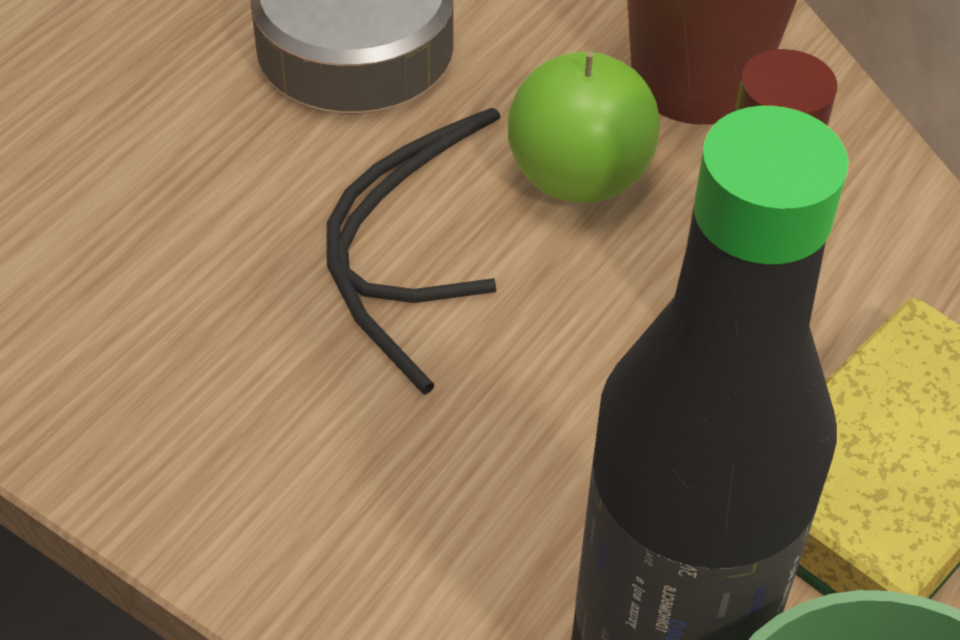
Question: Please report the distance between the lens and the point at (378, 22).
(A) 656 mm (B) 403 mm (C) 1739 mm (D) 1068 mm
Answer: (A)

Question: Please report the distance between the lens and the sponge seen at (892, 463).
(A) 529 mm (B) 887 mm (C) 315 mm
Answer: (A)

Question: Please report the distance between the lens and the bottle seen at (720, 403).
(A) 663 mm (B) 206 mm (C) 370 mm
Answer: (C)

Question: Please report the distance between the lens and the point at (688, 224).
(A) 104 mm (B) 190 mm (C) 635 mm (D) 347 mm
Answer: (C)

